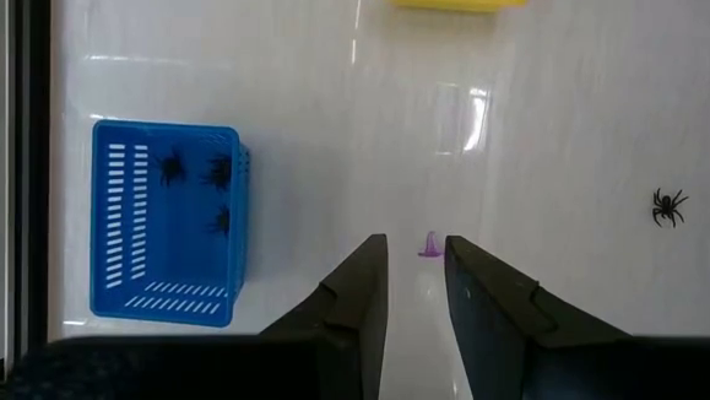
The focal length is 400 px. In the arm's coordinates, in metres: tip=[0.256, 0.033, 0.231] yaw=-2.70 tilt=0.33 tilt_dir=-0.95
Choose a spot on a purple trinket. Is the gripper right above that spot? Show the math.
Purple trinket: at (429, 247)
Going straight down, the gripper lands at: (411, 199)
Offset right in the picture ≈ 0.016 m
Offset up in the picture ≈ -0.042 m
Picture right, in the arm's axes = (cos(yaw), sin(yaw)) = (cos(-2.70), sin(-2.70)) = (-0.904, -0.427)
Picture up, in the arm's axes = (-sin(yaw), cos(yaw)) = (0.427, -0.904)
Move = offset right × picture right + offset up × picture up = 0.016 × (-0.904, -0.427) + (-0.042) × (0.427, -0.904) = (-0.032, 0.031) m
Goal = tip + move = (0.256, 0.033) + (-0.032, 0.031) = (0.224, 0.064) m
Length of the move = √((-0.032)² + 0.031²) = 0.045 m
Lined up (within 0.02 m)? 0.045 ≥ 0.02, so no
